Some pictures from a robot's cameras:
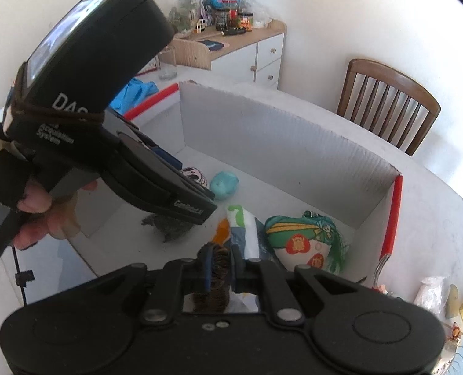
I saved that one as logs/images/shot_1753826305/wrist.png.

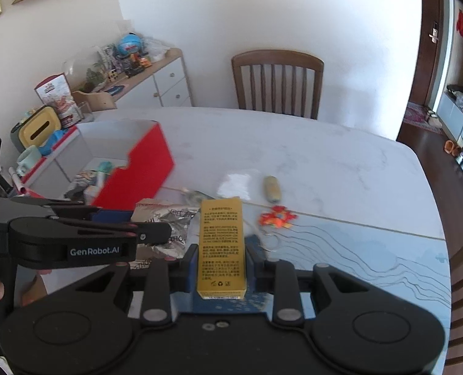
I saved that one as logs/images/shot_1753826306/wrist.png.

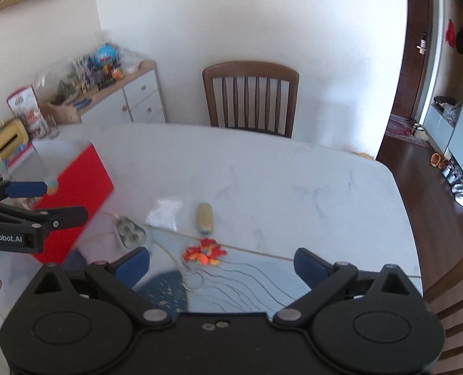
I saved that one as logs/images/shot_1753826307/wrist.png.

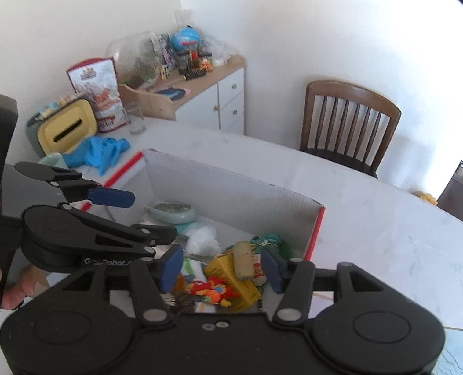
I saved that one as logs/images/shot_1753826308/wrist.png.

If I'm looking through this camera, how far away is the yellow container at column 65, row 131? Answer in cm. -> 46.9 centimetres
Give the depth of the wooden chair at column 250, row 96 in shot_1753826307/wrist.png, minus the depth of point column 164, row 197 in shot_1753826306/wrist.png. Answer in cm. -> 66.5 centimetres
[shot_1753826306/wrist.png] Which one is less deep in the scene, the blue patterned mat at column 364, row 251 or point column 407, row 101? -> The blue patterned mat at column 364, row 251
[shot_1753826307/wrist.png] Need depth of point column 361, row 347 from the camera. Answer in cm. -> 3.8 centimetres
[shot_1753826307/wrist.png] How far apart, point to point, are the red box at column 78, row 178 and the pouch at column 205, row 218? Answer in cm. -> 21.9 centimetres
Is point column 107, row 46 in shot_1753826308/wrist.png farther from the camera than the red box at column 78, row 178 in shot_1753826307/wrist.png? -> Yes
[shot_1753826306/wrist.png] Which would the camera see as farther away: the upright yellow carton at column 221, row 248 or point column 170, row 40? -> Point column 170, row 40
